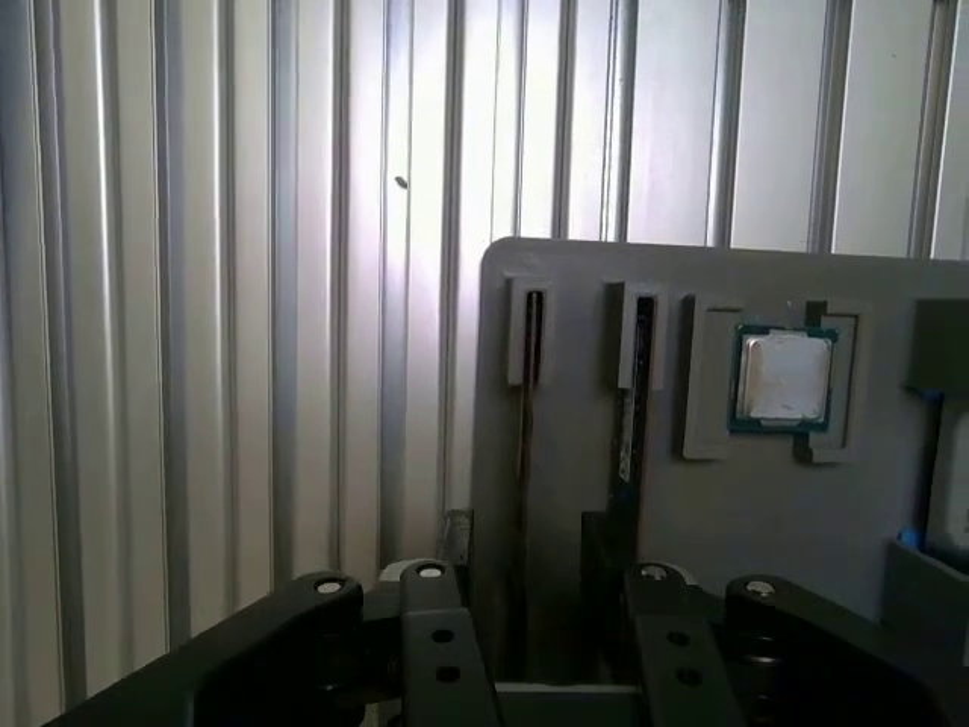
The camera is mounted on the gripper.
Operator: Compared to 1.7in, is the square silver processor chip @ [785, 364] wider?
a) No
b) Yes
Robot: a)
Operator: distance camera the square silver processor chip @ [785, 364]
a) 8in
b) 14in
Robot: a)
